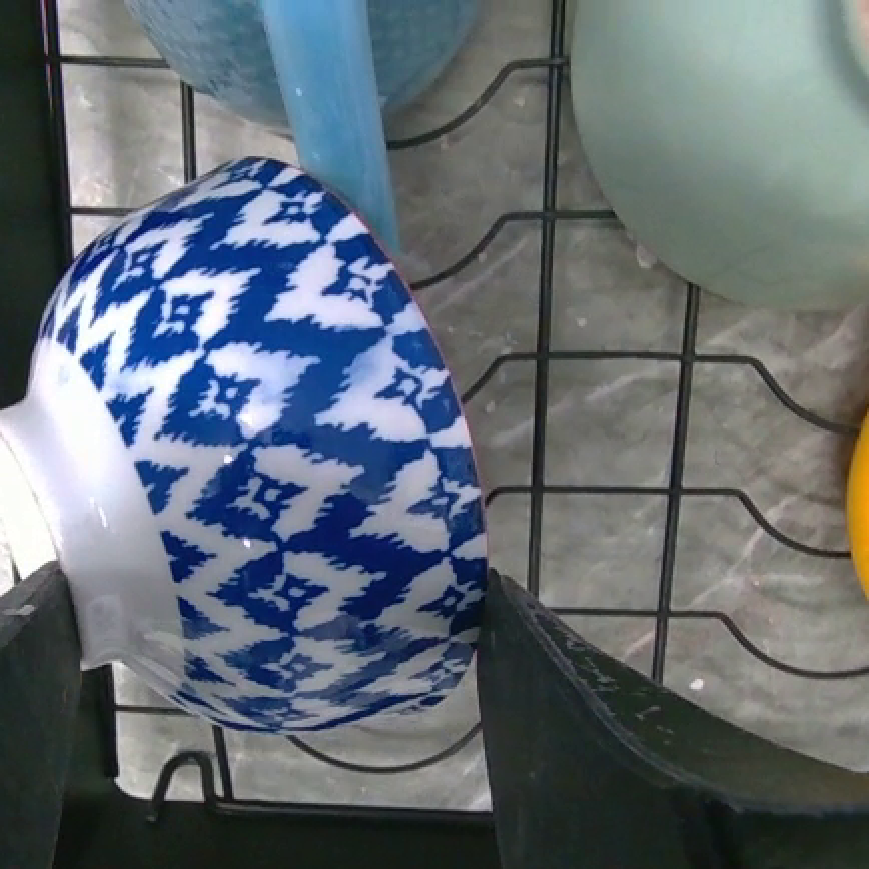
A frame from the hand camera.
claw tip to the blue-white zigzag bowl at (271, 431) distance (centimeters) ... 3.6
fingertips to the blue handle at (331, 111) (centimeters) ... 7.7
